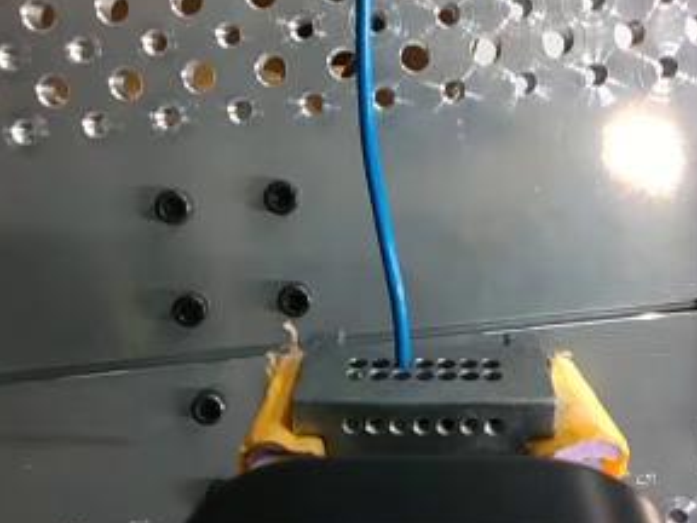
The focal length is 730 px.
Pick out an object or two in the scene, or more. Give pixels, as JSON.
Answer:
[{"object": "connector", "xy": [424, 395]}]

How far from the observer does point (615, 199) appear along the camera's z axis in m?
0.208

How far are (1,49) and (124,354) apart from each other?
0.091 m

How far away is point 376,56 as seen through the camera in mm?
205

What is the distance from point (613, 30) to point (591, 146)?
32 mm

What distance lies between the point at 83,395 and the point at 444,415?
15.4 cm

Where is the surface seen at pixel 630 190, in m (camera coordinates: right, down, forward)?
(0.082, -0.021, 0.208)

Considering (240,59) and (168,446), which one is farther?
(168,446)

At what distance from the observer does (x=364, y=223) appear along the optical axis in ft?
0.699

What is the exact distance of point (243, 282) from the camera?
8.59 inches

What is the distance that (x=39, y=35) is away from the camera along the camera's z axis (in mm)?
208

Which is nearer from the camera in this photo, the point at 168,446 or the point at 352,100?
the point at 352,100

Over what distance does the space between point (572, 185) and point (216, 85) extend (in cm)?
10.5

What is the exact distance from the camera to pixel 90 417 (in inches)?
8.96

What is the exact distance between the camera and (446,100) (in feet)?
0.675

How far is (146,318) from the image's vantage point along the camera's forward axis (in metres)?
0.221

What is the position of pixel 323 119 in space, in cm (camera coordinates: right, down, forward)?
(-0.7, -4.0, 20.8)
